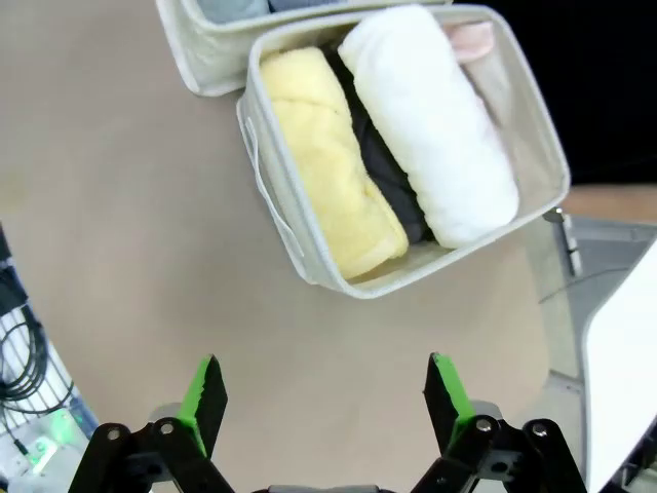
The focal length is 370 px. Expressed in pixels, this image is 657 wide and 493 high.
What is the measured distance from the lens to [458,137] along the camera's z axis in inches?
11.16

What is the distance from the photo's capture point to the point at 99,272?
1.101 feet

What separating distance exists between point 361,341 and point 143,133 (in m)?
0.333

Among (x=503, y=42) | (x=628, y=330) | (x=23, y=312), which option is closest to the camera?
(x=503, y=42)

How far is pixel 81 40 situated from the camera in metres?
0.308

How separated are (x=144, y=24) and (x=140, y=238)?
0.807 ft

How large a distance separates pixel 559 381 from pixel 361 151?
873 mm

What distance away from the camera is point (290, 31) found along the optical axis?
9.83 inches

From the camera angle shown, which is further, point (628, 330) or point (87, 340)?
point (628, 330)

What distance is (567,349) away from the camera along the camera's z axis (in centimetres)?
179.3

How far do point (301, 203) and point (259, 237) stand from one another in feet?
0.462

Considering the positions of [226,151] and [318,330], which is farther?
[318,330]

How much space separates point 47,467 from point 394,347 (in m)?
0.534

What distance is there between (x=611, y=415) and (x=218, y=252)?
880mm

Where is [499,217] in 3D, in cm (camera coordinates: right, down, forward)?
(14.7, -3.2, 30.0)

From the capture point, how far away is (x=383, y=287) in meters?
0.273

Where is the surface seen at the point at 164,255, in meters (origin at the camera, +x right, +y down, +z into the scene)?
(-0.167, 0.001, 0.355)

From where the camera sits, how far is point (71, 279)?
32.6cm

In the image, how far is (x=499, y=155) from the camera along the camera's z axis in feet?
0.972

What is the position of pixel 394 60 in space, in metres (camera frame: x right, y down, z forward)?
(0.052, -0.154, 0.266)

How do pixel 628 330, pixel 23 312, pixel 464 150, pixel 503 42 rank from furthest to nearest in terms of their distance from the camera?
pixel 628 330
pixel 23 312
pixel 503 42
pixel 464 150

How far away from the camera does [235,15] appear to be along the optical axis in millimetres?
352

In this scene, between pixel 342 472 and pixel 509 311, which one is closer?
pixel 342 472
